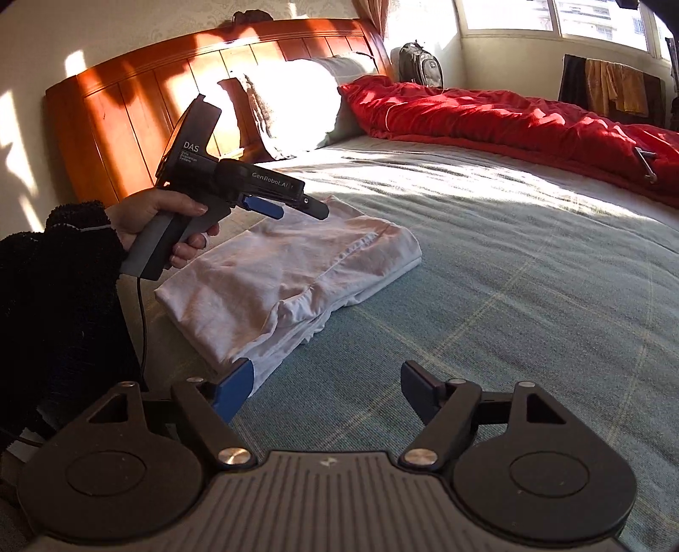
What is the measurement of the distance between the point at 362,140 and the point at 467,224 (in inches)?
29.89

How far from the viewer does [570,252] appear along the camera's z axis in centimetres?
30.4

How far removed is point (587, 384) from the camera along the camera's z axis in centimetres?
17.2

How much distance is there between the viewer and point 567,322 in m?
0.22

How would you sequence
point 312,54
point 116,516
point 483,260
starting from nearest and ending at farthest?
point 116,516 < point 483,260 < point 312,54

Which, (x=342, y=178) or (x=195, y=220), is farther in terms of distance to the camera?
(x=342, y=178)

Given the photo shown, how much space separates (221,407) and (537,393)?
0.10 metres

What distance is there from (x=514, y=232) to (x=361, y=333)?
0.857 feet

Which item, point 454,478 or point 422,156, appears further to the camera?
point 422,156

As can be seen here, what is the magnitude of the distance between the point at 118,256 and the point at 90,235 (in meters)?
0.04

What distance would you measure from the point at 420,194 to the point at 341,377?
38.4 centimetres

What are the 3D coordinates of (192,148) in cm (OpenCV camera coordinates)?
(-12.2, -12.8, 24.3)

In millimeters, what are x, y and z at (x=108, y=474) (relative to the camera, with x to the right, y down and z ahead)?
(-43, 36, 43)

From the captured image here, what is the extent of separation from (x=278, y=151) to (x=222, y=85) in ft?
1.07

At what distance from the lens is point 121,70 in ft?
2.12

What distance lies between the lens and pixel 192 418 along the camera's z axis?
68mm

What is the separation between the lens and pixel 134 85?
0.70m

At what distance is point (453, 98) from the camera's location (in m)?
0.83

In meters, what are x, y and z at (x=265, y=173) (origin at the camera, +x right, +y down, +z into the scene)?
(-0.057, -0.107, 0.266)

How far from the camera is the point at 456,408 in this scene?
75 millimetres

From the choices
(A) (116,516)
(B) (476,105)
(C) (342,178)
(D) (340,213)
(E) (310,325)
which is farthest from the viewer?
(B) (476,105)

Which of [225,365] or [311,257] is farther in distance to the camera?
[311,257]

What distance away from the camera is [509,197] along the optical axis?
0.45 metres
